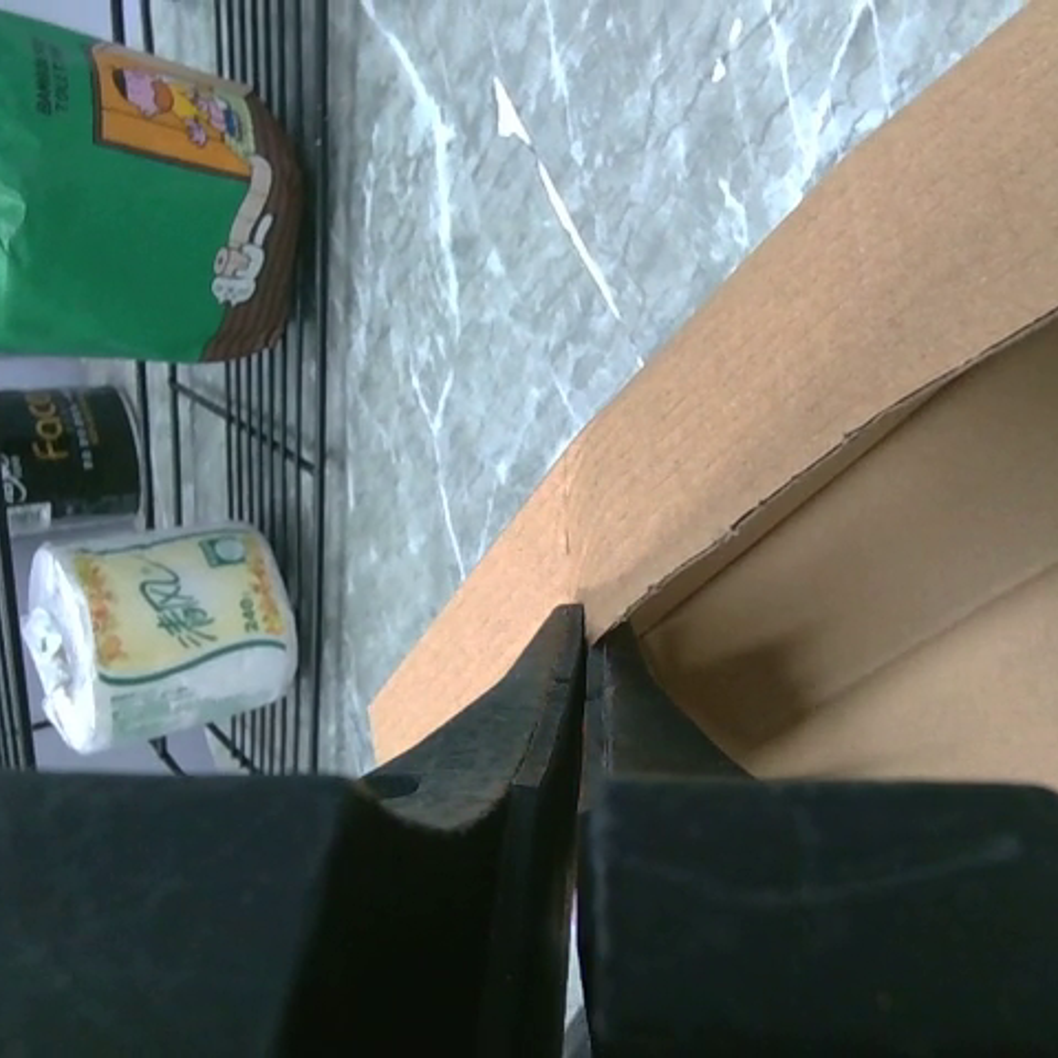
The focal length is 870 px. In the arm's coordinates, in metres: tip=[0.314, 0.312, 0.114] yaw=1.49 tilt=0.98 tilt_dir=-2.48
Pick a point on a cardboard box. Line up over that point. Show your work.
Cardboard box: pixel (944, 508)
Spot straight below the gripper: (867, 544)
Error right in the image ≈ 0.017 m
Error up in the image ≈ 0.011 m
Image right, in the arm's axes = (cos(yaw), sin(yaw)) = (cos(1.49), sin(1.49)) = (0.081, 0.997)
Image up, in the arm's axes = (-sin(yaw), cos(yaw)) = (-0.997, 0.081)
Move = error right × image right + error up × image up = 0.017 × (0.081, 0.997) + 0.011 × (-0.997, 0.081) = (-0.010, 0.018) m
Goal = tip + move = (0.314, 0.312) + (-0.010, 0.018) = (0.304, 0.330) m
Length of the move = √((-0.010)² + 0.018²) = 0.021 m
Lined up already (within 0.02 m)? 0.021 ≥ 0.02, so no
